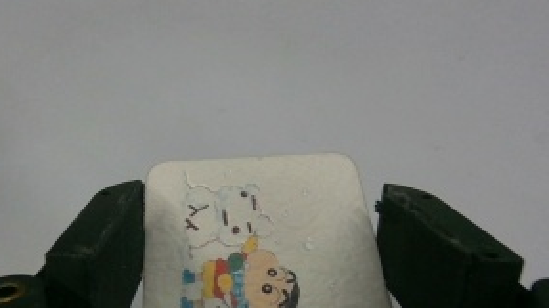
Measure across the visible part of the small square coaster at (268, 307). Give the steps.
Actual size ~ 5.0 cm
Opposite edges: (143, 277), (378, 261)
Size in pixels = sqrt((378 - 143)**2 + (277 - 261)**2) = 236 px
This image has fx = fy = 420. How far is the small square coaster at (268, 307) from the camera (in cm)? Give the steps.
Depth = focal length * actual size / size in pixels = 420 * 5.0 / 236 = 8.9 cm
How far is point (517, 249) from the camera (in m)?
0.159
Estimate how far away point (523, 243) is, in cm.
16.0
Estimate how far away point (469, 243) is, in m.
0.067
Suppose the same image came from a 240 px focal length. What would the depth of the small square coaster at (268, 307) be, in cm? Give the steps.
Depth = focal length * actual size / size in pixels = 240 * 5.0 / 236 = 5.1 cm
